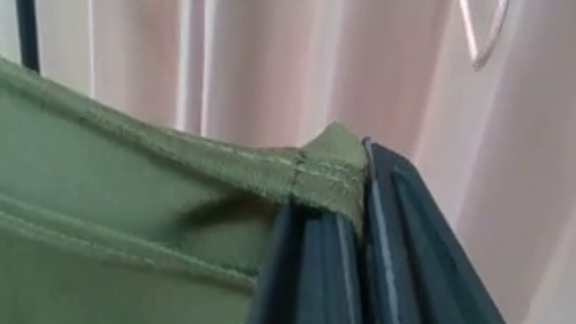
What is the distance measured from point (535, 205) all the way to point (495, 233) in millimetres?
59

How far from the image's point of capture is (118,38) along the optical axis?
0.833m

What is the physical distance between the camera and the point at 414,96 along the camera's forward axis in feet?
2.176

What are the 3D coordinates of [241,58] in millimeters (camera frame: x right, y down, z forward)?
(-53, -116, 743)

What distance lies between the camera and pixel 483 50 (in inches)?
23.70

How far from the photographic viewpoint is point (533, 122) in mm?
610

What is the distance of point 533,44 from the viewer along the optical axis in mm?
579

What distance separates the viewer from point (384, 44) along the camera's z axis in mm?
641

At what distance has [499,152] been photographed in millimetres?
645

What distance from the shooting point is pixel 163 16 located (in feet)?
2.637

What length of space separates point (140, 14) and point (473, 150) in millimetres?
432

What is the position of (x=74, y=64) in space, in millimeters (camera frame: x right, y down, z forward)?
(-308, -139, 948)

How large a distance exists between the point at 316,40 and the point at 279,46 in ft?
0.170

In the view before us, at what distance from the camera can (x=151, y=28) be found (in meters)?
0.815

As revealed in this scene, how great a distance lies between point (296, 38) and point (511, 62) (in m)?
0.234

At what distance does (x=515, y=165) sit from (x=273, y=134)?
29.4cm

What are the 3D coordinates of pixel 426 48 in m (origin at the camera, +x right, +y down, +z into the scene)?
(0.135, -0.110, 0.635)

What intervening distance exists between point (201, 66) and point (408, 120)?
260 mm
